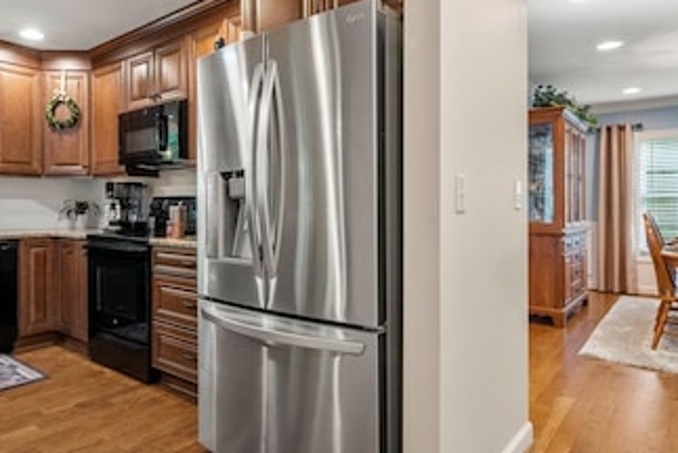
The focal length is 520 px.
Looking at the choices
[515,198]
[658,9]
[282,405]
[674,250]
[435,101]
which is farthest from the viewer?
[674,250]

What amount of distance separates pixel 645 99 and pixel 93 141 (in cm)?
625

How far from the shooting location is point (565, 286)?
5.02 meters

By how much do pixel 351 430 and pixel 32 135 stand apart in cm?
358

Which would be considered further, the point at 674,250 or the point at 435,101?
the point at 674,250

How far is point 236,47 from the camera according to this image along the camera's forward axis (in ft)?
6.60

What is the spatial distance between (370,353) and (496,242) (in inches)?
27.4

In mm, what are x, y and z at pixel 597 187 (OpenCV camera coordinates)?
(3130, -485, 7091)

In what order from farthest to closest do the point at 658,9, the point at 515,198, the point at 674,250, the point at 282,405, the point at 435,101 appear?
the point at 674,250
the point at 658,9
the point at 515,198
the point at 282,405
the point at 435,101

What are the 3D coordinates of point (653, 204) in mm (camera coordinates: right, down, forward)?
(3709, -265, 6969)

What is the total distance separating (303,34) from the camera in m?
1.81

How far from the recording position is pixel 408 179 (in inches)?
65.9

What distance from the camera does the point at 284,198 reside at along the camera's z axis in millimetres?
1875

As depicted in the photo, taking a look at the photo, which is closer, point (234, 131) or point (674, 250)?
point (234, 131)

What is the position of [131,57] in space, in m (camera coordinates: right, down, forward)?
(-1.58, -1.27, 3.69)

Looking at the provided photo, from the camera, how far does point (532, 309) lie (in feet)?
16.6

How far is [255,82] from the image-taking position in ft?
6.39

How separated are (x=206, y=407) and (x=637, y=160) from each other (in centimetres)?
645

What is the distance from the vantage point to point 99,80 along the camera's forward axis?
3.96 meters

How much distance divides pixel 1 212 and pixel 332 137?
11.8 feet

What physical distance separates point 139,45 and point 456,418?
327 centimetres

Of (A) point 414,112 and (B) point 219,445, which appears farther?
(B) point 219,445

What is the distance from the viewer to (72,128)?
3.99 m
